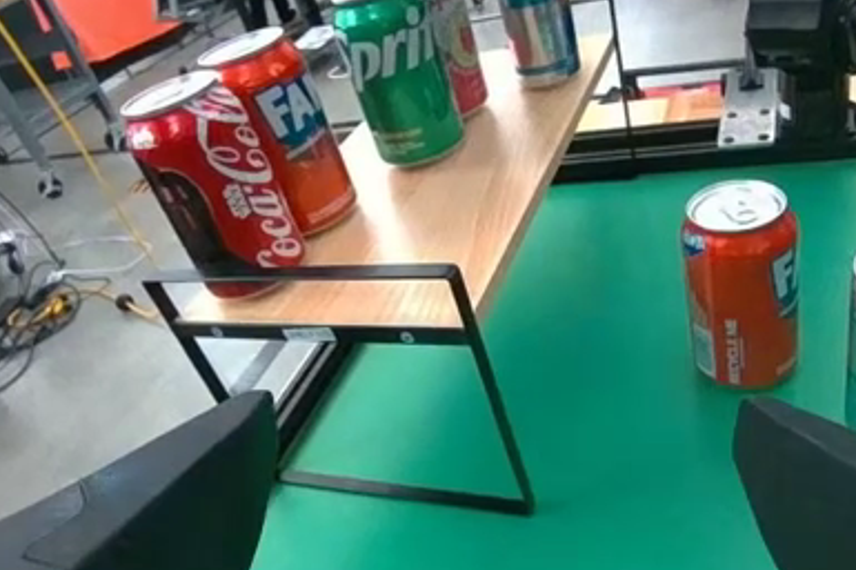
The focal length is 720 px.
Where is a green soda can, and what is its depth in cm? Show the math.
Position in the image: (383, 23)
Edges: (353, 83), (438, 55)
Apparent size = √((438 − 353)² + (83 − 55)²) = 89 px
Physical size ≈ 5.8 cm
Distance = focal length × physical size ÷ apparent size = 720 × 5.8 ÷ 89 = 46.9 cm
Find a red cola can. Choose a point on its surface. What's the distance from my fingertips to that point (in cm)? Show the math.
Where the fingertips would meet: pixel (509, 424), depth ≈ 11.0 cm
Red cola can: pixel (201, 154), depth ≈ 37.1 cm
Ahead = object depth − fingertip depth = 37.1 − 11.0 = 26.1 cm
Right of the fingertips ≈ -13.5 cm
Down from the fingertips ≈ -9.3 cm
Total distance = √(ahead² + right² + down²) = √(26.1² + (-13.5)² + (-9.3)²) = 30.8 cm
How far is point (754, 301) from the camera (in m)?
0.41
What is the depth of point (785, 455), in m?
0.09
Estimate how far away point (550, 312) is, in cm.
58.3
